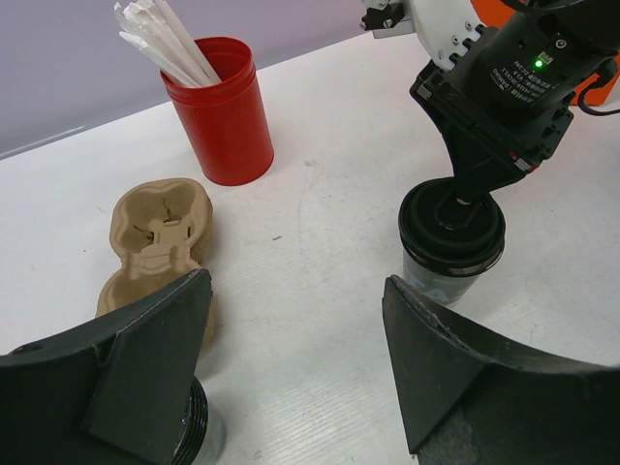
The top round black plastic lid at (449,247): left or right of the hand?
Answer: Confirmed: right.
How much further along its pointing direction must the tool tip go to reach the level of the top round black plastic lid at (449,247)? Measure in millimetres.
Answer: About 106 millimetres along the axis.
